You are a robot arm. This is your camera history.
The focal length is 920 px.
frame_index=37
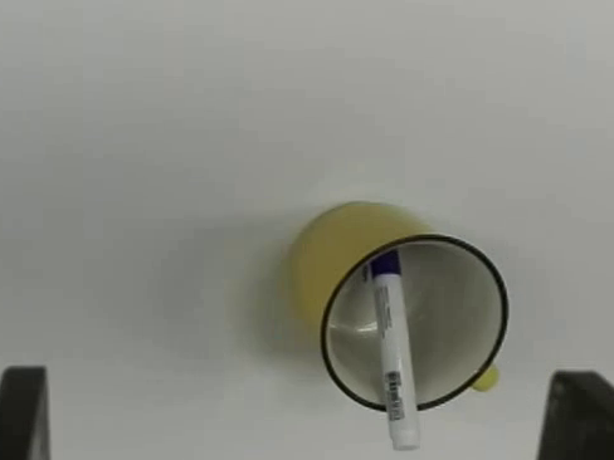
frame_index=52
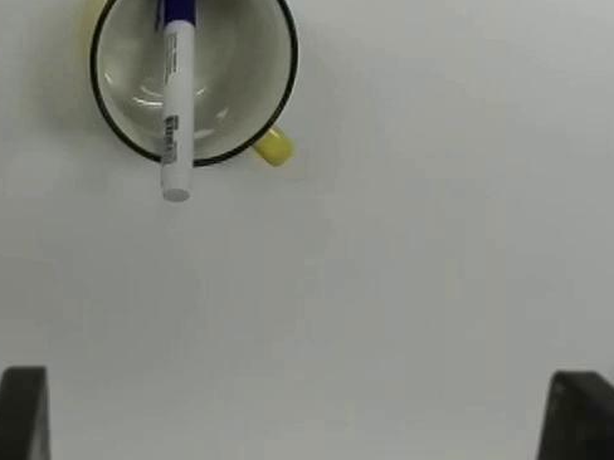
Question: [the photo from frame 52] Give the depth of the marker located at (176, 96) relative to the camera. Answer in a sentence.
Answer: I'd say 42.9 cm.

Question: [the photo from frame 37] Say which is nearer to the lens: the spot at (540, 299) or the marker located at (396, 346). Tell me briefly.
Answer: Going with the marker located at (396, 346).

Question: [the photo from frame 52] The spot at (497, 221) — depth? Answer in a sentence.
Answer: It's about 60.6 cm away.

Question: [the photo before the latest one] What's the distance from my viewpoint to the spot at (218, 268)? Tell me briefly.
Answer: Approximately 53.3 cm.

